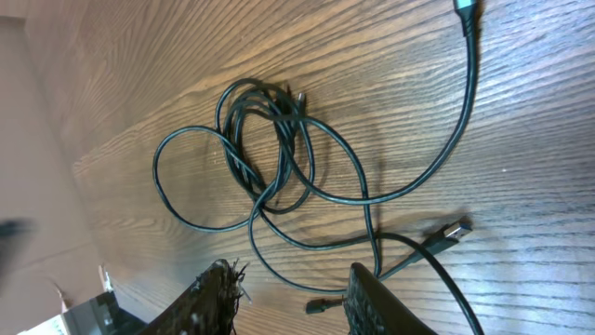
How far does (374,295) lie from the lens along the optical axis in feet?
0.232

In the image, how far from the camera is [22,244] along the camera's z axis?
75.5 cm

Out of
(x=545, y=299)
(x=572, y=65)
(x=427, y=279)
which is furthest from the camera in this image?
(x=427, y=279)

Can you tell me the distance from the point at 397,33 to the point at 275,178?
15.5cm

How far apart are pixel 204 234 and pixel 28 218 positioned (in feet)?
2.156

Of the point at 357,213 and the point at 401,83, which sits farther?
the point at 357,213

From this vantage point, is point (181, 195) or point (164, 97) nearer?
point (164, 97)

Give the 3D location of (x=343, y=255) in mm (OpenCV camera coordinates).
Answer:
(44, 81, 272)

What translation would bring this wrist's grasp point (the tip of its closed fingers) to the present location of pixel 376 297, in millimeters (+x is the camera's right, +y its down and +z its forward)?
(19, -4, -25)

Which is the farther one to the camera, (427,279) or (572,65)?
(427,279)

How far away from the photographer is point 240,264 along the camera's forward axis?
386 millimetres

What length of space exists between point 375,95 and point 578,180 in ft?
0.403

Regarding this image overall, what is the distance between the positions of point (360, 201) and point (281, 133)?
0.087 meters

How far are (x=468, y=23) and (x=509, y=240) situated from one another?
13.0 centimetres

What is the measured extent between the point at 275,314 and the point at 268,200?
6.03 inches

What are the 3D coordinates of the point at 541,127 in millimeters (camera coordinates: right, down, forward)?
(132, -21, 160)

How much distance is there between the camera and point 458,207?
198 millimetres

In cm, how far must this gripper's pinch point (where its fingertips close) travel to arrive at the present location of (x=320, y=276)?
21.8

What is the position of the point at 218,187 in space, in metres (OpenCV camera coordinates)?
(-0.096, 0.027, 0.375)

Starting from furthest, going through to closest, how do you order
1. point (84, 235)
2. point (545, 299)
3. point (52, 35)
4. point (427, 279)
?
point (84, 235) > point (52, 35) > point (427, 279) > point (545, 299)

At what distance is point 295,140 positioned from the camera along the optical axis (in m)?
0.273

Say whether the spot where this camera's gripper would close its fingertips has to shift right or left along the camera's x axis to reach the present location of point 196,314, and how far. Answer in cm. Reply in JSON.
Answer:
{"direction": "left", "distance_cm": 2.0}

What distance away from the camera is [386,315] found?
0.062 metres

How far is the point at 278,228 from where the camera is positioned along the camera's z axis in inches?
12.59

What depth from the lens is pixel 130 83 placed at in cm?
46.1

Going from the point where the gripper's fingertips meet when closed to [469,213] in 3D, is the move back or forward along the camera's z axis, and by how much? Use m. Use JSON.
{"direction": "forward", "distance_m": 0.100}

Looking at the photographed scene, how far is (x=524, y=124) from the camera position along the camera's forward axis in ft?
0.540
